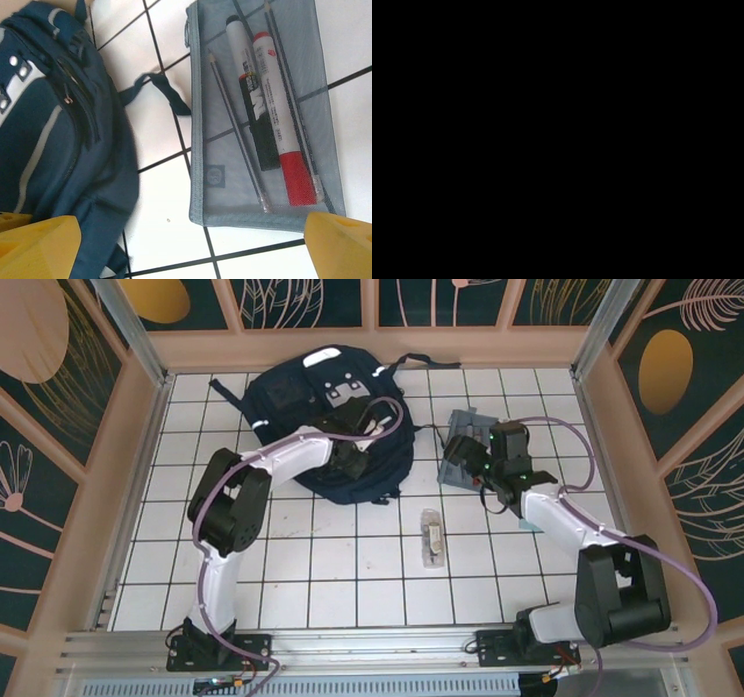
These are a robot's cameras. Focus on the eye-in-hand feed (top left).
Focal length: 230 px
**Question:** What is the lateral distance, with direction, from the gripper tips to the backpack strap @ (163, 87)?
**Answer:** 27 mm left.

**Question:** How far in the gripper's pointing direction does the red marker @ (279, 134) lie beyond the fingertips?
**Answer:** 91 mm.

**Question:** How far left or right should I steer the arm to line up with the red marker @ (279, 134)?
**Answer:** 69 mm right.

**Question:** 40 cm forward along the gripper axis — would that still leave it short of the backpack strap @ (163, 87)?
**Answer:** No.

